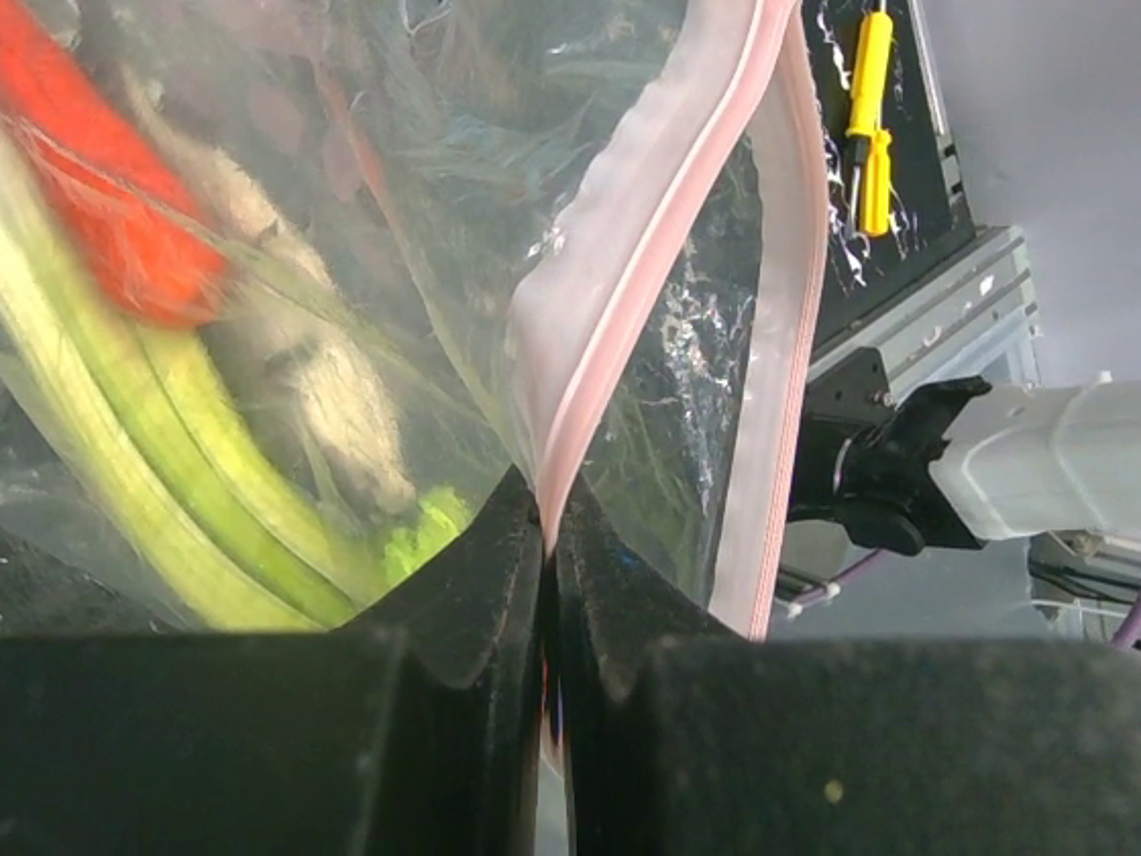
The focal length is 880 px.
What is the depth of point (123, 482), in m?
0.281
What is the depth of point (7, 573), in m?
0.340
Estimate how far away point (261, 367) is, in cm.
29.5
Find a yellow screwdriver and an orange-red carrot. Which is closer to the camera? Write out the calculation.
Yellow screwdriver: pixel (866, 137), depth ≈ 57.1 cm
Orange-red carrot: pixel (111, 184), depth ≈ 29.4 cm
Depths: 29.4 < 57.1
Answer: orange-red carrot
